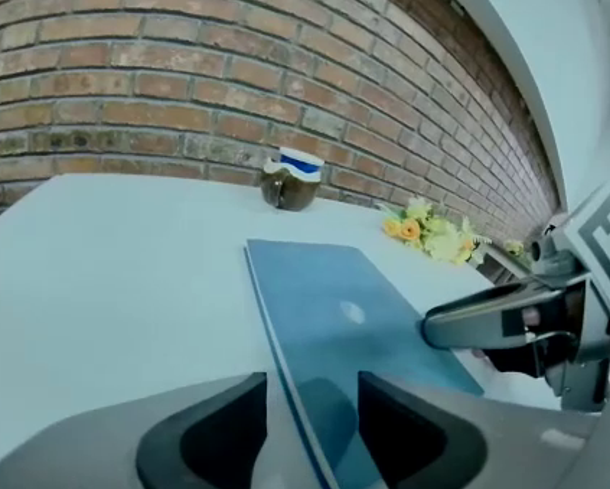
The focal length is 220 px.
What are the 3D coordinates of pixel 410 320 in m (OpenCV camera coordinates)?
(0.084, 0.060, 0.155)

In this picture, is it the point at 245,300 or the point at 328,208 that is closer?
the point at 245,300

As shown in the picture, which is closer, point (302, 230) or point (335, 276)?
point (335, 276)

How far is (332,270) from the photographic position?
19.0 centimetres

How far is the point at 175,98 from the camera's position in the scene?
375 mm

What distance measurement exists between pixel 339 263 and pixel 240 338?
11.4 centimetres

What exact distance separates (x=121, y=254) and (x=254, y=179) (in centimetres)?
40.2

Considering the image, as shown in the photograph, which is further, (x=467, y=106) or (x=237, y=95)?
(x=467, y=106)

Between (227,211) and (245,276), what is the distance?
0.461 ft

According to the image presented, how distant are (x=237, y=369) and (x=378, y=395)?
0.082 meters

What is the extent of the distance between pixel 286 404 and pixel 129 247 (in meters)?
0.189

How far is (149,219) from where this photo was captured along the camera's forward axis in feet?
0.725

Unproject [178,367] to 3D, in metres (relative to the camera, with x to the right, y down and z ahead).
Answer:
(-0.073, 0.067, 0.103)

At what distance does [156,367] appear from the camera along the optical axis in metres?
0.098

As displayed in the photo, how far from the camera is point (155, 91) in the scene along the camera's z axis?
0.352 metres

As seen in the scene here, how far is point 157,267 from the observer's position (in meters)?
0.164

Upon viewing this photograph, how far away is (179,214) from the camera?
0.251 metres

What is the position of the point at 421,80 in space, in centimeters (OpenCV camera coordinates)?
(32.9, -49.1, 51.5)

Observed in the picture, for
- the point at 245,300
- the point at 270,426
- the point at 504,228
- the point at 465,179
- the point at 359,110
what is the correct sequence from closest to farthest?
the point at 270,426, the point at 245,300, the point at 359,110, the point at 465,179, the point at 504,228

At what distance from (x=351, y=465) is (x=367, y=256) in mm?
250

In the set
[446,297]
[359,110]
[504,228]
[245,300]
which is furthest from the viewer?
[504,228]

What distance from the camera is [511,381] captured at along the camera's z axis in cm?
14.7

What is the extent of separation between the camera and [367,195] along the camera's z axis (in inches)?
26.33
